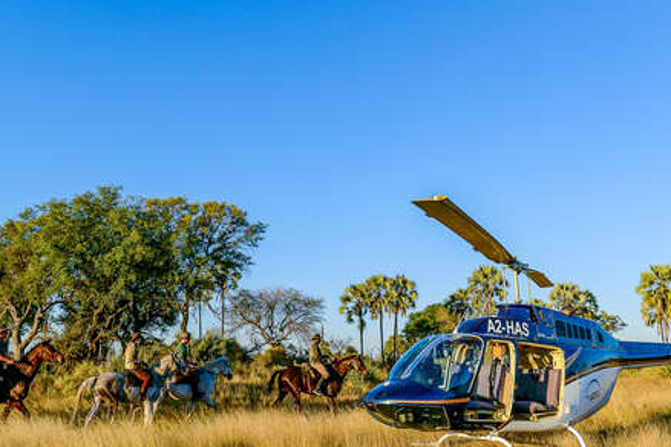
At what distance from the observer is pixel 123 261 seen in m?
28.7

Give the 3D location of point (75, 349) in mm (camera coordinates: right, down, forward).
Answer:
(-12398, 6041, 29078)

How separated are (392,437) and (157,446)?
401 centimetres

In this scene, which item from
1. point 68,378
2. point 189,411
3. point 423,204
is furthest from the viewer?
point 68,378

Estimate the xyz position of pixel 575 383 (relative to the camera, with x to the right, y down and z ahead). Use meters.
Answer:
(3.82, 2.56, 9.68)

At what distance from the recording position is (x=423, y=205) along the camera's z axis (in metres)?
8.34

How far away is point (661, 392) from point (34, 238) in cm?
2811

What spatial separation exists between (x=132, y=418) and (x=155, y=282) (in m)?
18.5

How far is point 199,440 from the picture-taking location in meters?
9.52

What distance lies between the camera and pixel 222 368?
16613mm

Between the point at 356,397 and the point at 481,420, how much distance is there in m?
13.1

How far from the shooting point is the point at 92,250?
95.5 feet

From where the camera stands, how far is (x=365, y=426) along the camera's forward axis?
11.7m

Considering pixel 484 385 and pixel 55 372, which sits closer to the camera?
pixel 484 385

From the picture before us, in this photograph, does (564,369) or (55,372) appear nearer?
(564,369)

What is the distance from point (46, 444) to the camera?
9.11 meters

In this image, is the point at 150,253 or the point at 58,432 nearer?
the point at 58,432

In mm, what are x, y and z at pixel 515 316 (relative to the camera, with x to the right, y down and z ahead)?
(2890, 1490, 9731)

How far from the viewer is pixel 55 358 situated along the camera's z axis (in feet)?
43.2

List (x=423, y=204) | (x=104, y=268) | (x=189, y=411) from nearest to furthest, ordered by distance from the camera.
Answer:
(x=423, y=204)
(x=189, y=411)
(x=104, y=268)

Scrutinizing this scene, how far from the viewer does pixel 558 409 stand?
935 cm

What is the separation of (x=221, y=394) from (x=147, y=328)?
1661 cm

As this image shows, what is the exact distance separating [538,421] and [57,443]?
7245 millimetres
